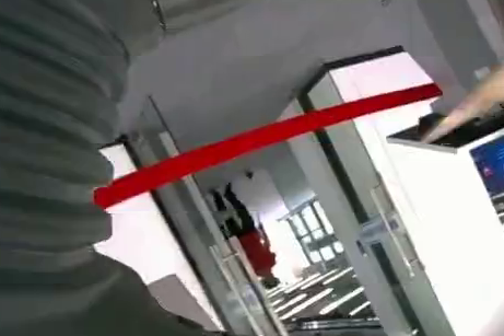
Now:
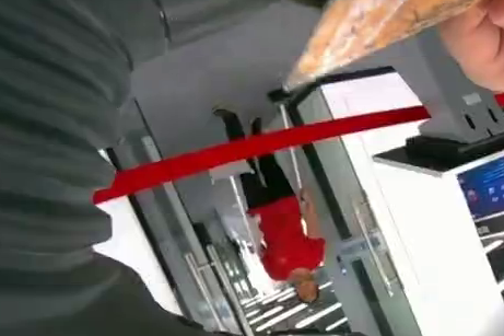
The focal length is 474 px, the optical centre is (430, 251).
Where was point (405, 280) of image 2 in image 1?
[424, 261]
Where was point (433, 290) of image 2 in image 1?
[453, 269]
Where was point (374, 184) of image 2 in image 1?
[388, 166]
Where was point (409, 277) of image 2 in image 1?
[429, 258]
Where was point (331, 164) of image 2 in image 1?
[345, 149]
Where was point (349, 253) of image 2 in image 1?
[368, 237]
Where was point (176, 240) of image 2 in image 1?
[199, 233]
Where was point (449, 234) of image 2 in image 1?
[466, 213]
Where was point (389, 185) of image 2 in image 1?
[404, 166]
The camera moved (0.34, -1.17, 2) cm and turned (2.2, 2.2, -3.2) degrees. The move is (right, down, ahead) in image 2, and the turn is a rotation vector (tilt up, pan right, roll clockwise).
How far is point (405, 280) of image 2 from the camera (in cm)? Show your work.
Match in image 1: (424, 261)
Lens distortion: small
With the camera's turn undone = (424, 261) rotated by (-2.2, -2.2, 3.2) degrees = (405, 278)
Disparity in y = 278 − 280 = -2 px, too small to triangulate
Depth by eye ≈ 328.6 cm
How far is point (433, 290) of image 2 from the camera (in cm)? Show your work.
Match in image 1: (453, 269)
Lens distortion: small
With the camera's turn undone = (453, 269) rotated by (-2.2, -2.2, 3.2) degrees = (433, 288)
Disparity in y = 288 − 290 = -2 px, too small to triangulate
Depth by eye ≈ 338.6 cm
